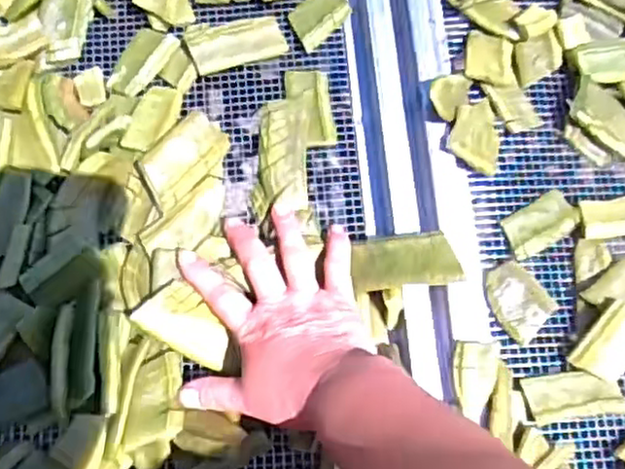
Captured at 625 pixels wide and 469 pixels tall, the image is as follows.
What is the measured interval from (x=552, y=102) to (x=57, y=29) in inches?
13.83

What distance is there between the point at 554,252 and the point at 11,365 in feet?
1.198

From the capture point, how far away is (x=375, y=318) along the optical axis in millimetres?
450

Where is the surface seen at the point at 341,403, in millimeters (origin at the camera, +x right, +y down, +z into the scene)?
(14, 83, 344)

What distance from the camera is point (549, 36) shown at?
19.63 inches

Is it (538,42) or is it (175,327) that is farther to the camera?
(538,42)

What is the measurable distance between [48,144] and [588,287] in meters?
0.369

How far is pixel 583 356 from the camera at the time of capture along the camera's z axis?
0.448 meters

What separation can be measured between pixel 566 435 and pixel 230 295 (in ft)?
0.747

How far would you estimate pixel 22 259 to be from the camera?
17.11 inches

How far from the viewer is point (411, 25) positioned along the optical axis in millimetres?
483

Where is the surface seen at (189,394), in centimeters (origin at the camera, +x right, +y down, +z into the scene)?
(-7.8, 10.1, 43.7)

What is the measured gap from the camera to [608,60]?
0.494m

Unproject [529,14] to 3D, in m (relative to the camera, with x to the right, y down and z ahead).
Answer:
(0.151, -0.153, 0.493)

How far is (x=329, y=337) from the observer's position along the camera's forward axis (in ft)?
1.310

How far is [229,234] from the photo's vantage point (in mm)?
453

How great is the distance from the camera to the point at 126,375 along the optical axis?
1.385ft

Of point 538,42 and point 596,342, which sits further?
point 538,42

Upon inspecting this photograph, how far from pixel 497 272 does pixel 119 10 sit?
32.0 cm

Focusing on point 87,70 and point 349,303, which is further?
point 87,70

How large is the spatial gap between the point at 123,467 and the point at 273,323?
0.135m
